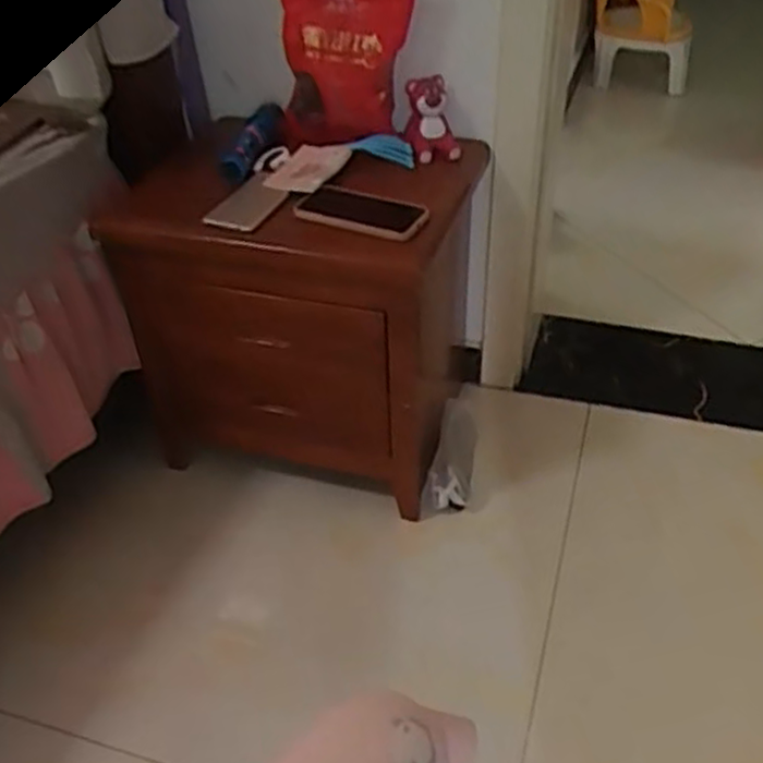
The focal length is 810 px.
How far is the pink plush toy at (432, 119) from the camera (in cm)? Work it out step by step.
Opposite edges: (410, 79), (430, 163)
Real size ≈ 12.6 cm
Size in pixels = sqrt((430 - 410)^2 + (163 - 79)^2) = 86 px
Depth = focal length * real size / size in pixels = 810 * 12.6 / 86 = 118.7 cm
